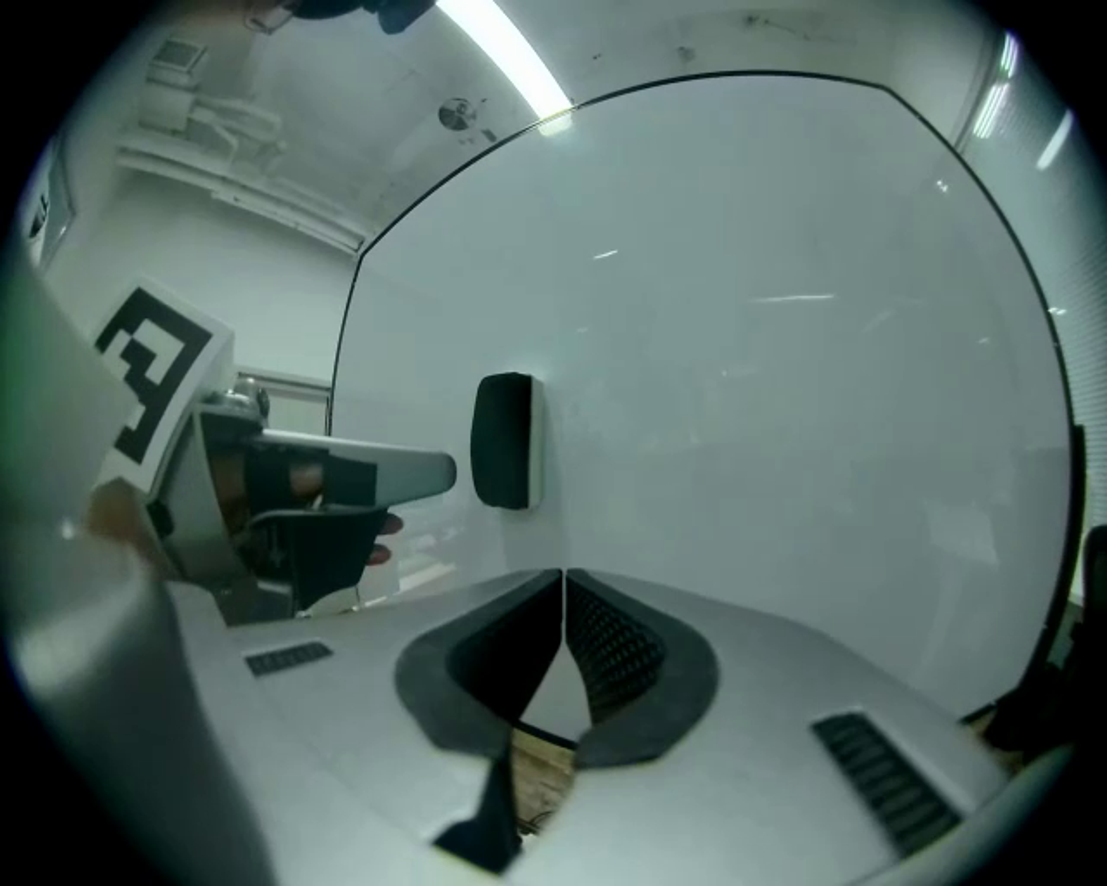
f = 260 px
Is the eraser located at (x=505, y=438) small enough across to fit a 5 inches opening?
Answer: Yep.
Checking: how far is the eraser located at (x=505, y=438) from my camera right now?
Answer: 20.3 centimeters.
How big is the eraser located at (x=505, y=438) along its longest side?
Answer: 11.0 centimeters.
